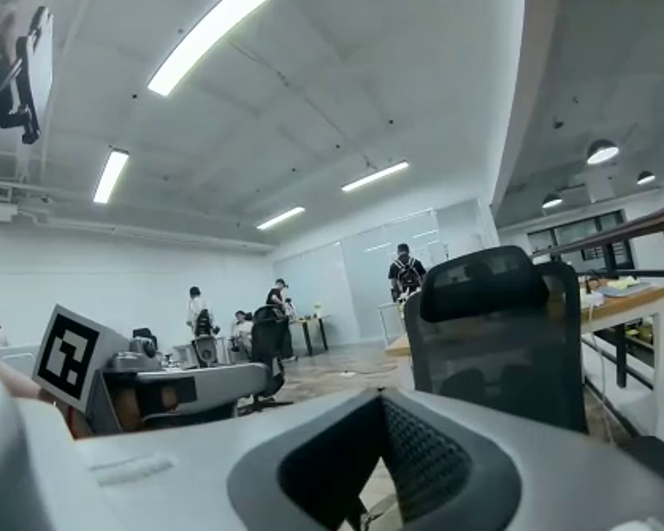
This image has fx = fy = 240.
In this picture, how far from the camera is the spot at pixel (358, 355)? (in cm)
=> 389.7 centimeters.
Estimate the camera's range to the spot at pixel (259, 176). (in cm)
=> The camera is 476.1 centimeters from the spot at pixel (259, 176).
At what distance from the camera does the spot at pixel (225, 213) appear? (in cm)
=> It's 541.6 centimeters away.
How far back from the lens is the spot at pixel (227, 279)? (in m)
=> Approximately 5.345 meters.
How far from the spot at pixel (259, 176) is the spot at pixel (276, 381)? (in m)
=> Looks like 4.032 meters.
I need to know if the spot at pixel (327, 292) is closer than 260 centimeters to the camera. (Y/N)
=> N
